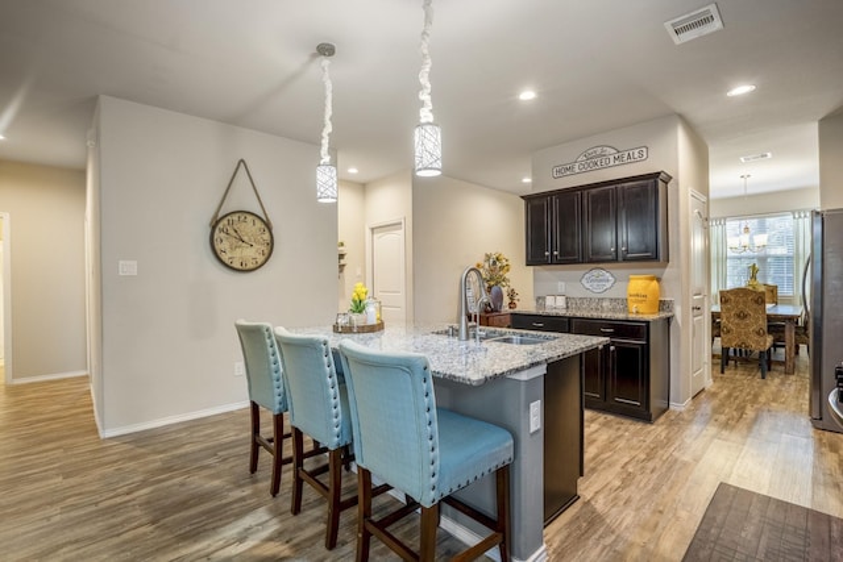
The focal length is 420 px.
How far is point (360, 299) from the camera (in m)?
2.764
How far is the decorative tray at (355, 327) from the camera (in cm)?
269.9
